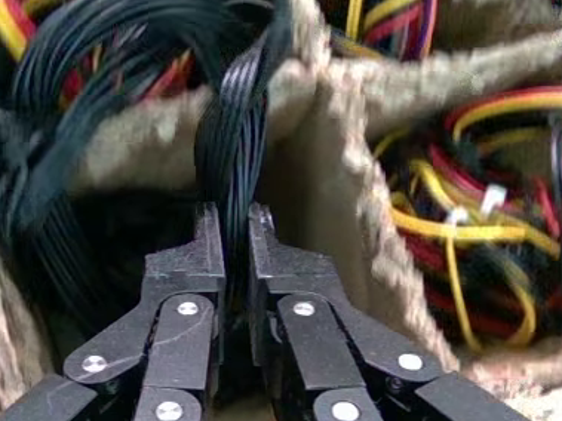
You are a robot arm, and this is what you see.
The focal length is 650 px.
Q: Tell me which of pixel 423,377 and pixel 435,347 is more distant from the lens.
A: pixel 435,347
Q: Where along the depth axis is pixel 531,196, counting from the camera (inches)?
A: 7.6 inches
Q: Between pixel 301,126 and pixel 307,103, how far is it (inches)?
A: 0.3 inches
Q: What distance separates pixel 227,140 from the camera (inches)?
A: 5.9 inches
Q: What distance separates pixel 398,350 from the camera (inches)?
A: 4.2 inches
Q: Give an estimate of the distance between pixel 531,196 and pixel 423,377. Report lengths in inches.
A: 4.3 inches
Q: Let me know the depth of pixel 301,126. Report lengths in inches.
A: 7.3 inches
